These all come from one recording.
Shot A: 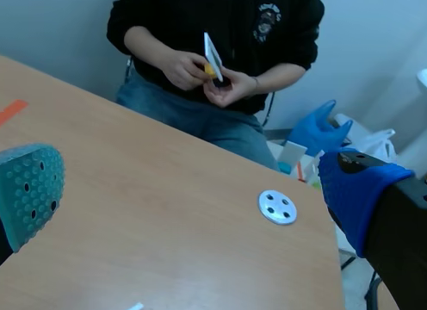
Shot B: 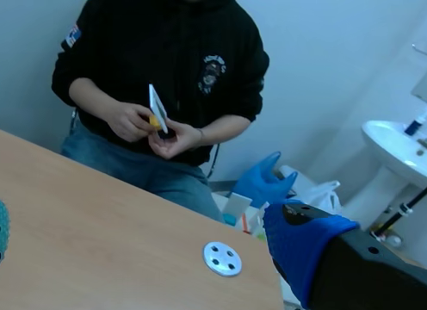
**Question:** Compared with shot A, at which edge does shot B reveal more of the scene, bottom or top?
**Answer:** top

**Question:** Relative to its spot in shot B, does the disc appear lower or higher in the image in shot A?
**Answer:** higher

